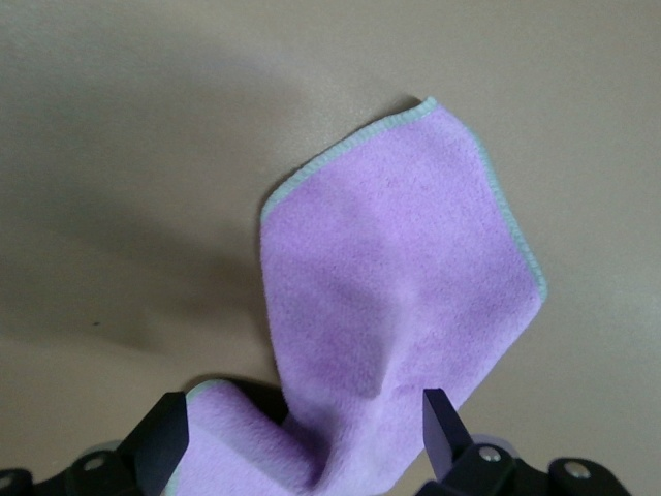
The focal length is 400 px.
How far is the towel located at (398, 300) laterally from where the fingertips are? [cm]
4.1 cm to the right

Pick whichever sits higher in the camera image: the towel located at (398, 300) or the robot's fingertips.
the towel located at (398, 300)

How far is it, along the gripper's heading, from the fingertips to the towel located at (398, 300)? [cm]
2.6 cm

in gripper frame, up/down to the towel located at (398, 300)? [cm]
3.3 cm up

